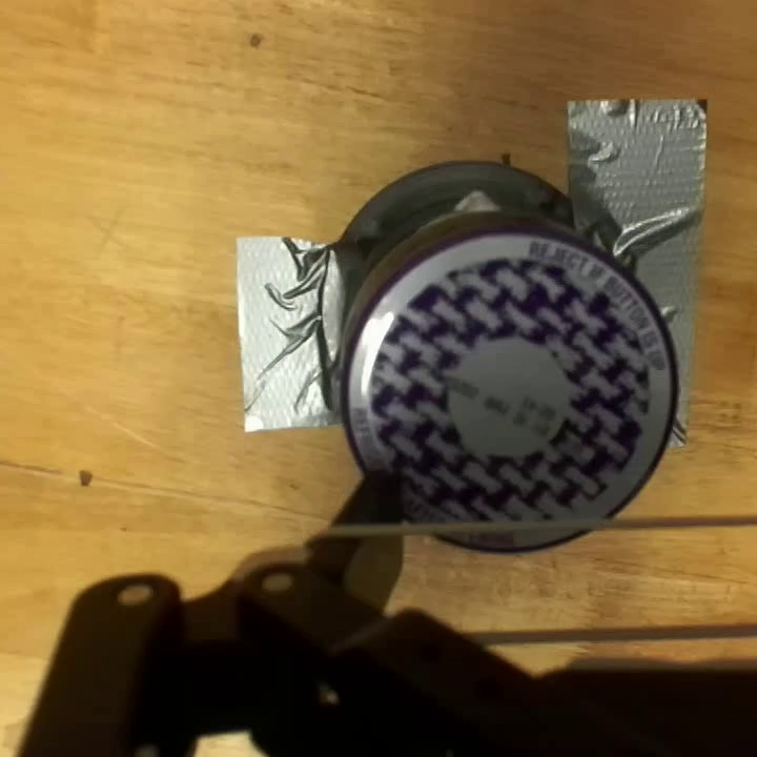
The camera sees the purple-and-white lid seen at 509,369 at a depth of 14 centimetres.
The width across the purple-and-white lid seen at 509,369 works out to 6 centimetres.
